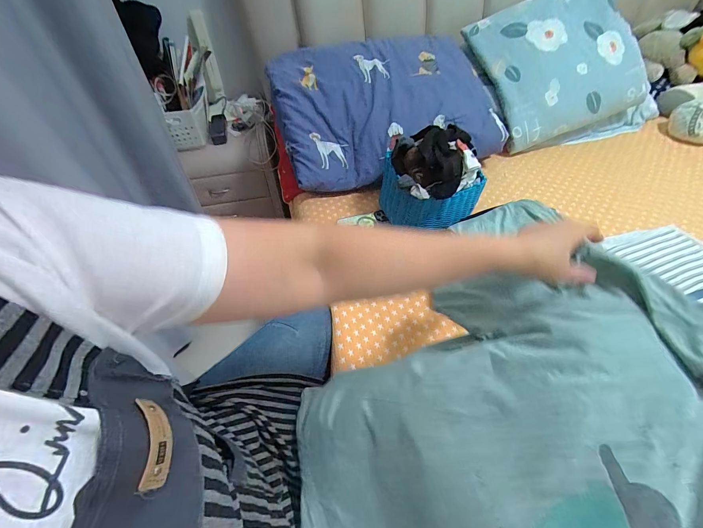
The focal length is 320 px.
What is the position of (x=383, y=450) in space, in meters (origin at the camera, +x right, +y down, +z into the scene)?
(0.043, 0.259, 0.440)

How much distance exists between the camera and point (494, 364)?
16.09 inches

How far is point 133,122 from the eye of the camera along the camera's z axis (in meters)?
1.048

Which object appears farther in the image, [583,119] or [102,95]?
[583,119]

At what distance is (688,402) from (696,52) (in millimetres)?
1599

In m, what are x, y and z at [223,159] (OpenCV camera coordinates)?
(-0.522, -0.422, 1.285)

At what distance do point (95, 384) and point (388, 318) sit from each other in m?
0.573

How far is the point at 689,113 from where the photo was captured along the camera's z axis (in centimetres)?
110.3

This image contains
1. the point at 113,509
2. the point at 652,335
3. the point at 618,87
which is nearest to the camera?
the point at 113,509

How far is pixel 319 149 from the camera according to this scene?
0.940 meters

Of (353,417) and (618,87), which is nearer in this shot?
(353,417)

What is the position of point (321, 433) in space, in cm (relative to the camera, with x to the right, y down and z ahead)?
(-4.8, 26.4, 49.4)

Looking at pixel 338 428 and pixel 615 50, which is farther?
pixel 615 50

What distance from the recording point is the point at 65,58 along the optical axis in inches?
34.04

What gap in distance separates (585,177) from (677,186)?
265mm

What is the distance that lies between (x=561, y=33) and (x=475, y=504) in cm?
132.0

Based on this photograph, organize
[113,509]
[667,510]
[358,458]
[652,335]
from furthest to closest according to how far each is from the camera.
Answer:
[358,458]
[652,335]
[667,510]
[113,509]

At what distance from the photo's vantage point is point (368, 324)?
698 mm

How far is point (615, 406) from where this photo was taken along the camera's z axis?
1.097 feet

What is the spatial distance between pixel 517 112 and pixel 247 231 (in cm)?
108.9

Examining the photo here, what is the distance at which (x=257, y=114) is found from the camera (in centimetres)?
130.8

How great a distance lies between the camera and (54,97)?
0.866 m

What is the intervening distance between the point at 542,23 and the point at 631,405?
1.208m
